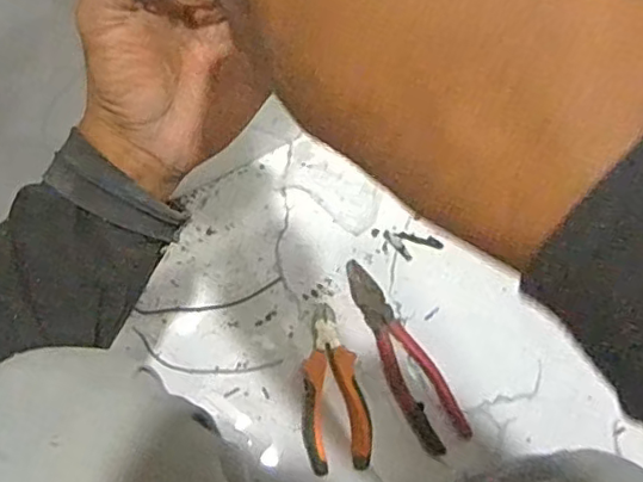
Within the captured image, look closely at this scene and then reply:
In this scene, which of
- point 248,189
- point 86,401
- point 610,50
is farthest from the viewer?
point 248,189

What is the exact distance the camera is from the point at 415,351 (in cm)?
69.0

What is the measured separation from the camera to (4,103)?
41.7cm

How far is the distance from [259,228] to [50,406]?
0.486m

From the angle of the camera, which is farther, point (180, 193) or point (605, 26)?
point (180, 193)

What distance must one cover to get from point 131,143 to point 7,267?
9.1 centimetres

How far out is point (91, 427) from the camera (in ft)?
0.748

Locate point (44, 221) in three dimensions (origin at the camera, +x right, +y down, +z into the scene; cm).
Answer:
(-14.2, -1.0, 33.1)

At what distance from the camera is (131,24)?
1.009 ft

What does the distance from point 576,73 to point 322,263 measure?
0.584 meters

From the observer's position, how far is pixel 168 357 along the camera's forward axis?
660 mm

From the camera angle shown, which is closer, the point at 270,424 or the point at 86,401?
the point at 86,401

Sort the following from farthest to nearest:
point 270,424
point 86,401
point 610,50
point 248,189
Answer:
1. point 248,189
2. point 270,424
3. point 86,401
4. point 610,50

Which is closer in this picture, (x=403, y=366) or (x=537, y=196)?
(x=537, y=196)

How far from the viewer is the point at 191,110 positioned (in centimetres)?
33.9

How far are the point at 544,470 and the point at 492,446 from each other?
88 millimetres

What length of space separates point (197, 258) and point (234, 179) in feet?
0.322

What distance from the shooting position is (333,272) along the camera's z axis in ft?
2.313

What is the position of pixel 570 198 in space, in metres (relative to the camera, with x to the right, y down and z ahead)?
(0.044, -0.008, 0.127)

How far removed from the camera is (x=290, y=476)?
64.0 centimetres

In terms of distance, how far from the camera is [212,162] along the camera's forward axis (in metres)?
0.727

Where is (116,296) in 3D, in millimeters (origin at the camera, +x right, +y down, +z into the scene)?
(-115, 31, 369)

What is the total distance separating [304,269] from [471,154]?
57.3 centimetres
